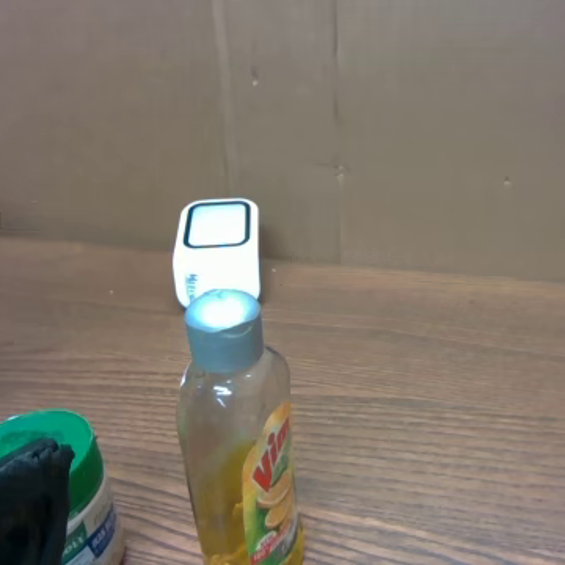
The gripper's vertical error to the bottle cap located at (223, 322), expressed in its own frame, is 28 mm down.
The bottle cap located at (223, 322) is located 118 mm from the end effector's fingertips.
